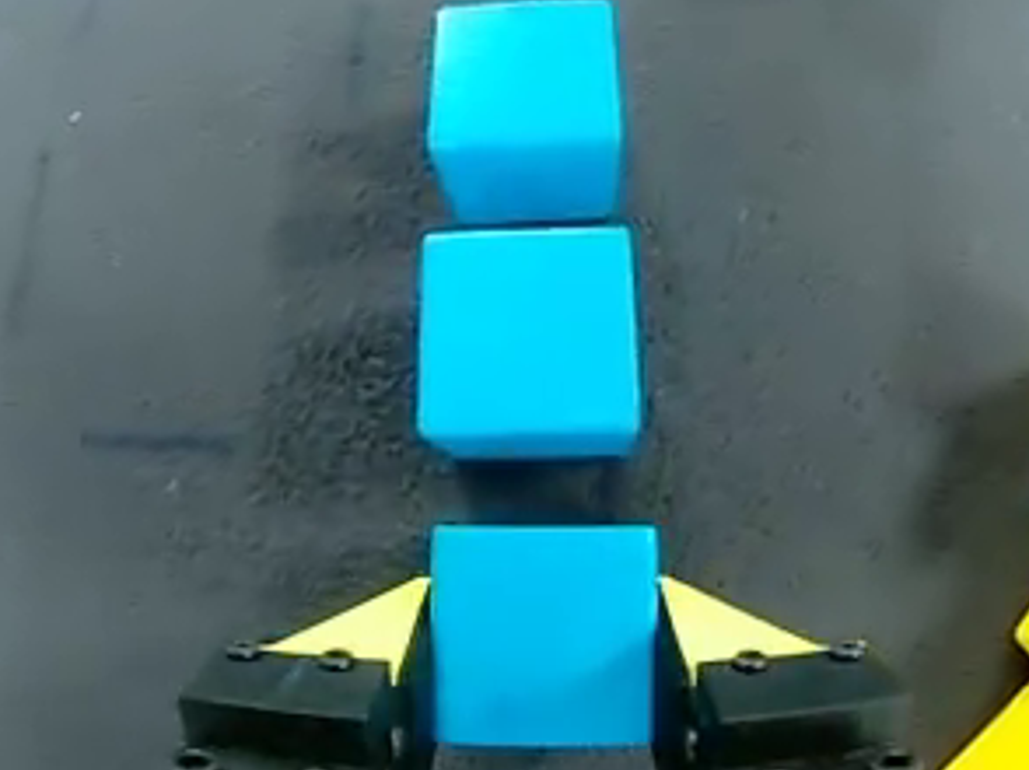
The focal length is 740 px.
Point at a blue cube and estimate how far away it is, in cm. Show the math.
Location: (526, 103)
Edges: (432, 112), (621, 112)
Size in the image = 621 - 432 = 189 px
True size ≈ 3.0 cm
Depth = focal length × true size / size in the image = 740 × 3.0 / 189 = 11.7 cm
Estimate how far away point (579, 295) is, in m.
0.105
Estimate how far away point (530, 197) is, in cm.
13.0
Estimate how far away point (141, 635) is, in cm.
11.9
